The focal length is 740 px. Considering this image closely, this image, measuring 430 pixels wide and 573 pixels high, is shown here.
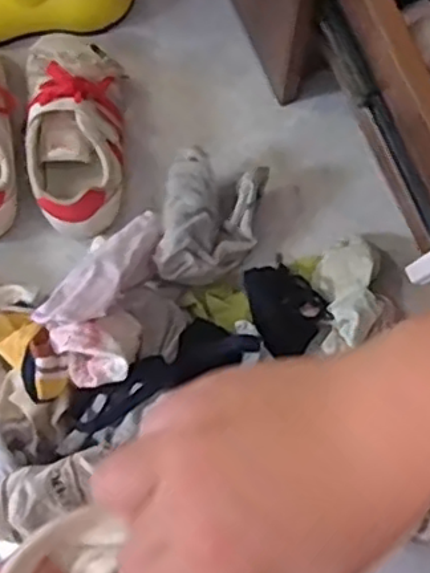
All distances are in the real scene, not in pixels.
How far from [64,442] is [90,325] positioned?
0.117 m

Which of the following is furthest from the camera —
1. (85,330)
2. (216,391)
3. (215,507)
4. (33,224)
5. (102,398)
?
(33,224)

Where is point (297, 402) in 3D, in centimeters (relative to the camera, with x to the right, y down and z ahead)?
(2.7, 3.8, 25.0)

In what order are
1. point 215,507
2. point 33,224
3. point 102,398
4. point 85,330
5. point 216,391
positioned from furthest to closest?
point 33,224 → point 102,398 → point 85,330 → point 216,391 → point 215,507

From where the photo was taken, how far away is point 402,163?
559 mm

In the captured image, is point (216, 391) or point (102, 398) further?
point (102, 398)

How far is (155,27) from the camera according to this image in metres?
0.745

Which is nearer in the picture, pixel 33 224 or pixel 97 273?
pixel 97 273

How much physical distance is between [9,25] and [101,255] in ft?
0.879

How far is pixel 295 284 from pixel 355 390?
43.1 centimetres

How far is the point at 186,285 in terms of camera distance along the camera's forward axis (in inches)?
26.45

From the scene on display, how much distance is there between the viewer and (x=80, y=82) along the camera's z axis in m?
0.663

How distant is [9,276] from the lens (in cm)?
69.9

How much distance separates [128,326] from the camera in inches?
24.45

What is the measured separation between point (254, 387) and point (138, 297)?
1.288 ft

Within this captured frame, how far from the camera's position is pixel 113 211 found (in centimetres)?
67.0

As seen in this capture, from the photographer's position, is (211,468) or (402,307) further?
(402,307)

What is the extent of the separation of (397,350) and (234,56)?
21.88 inches

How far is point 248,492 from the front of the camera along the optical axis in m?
0.235

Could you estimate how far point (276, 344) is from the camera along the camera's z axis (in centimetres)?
65.9

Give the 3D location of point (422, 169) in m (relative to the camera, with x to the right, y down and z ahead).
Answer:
(0.150, -0.085, 0.533)

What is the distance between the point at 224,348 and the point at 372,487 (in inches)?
15.20

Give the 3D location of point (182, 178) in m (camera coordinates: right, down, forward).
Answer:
(-0.029, -0.096, 0.654)
